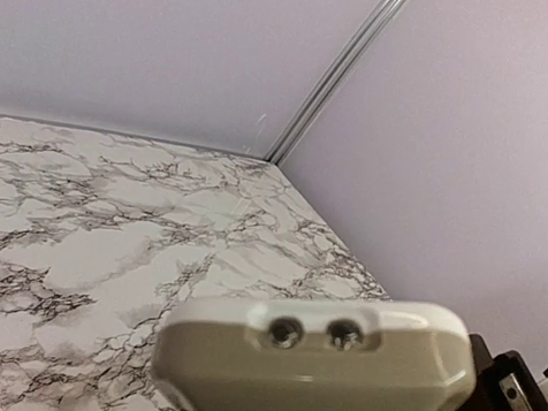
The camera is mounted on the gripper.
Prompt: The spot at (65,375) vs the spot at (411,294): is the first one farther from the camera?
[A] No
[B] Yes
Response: [A]

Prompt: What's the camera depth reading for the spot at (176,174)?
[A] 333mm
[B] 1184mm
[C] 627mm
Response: [C]

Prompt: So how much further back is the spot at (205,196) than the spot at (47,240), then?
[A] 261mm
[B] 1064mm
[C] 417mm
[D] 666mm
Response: [A]

